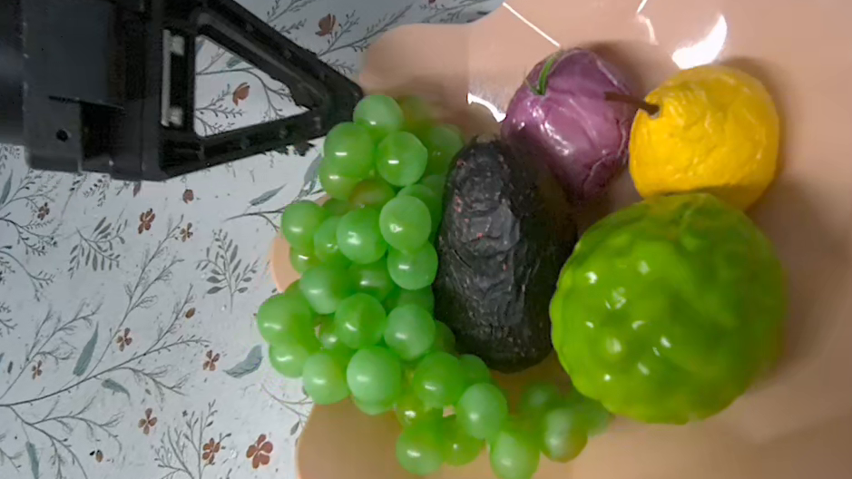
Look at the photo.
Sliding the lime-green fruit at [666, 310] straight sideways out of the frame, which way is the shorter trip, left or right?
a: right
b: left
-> a: right
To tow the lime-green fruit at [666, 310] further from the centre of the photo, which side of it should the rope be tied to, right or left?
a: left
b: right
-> b: right
